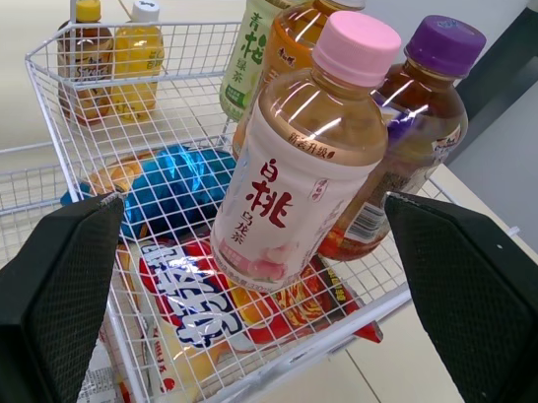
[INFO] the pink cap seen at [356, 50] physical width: 3.2 centimeters
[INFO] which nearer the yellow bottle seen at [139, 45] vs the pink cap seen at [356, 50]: the pink cap
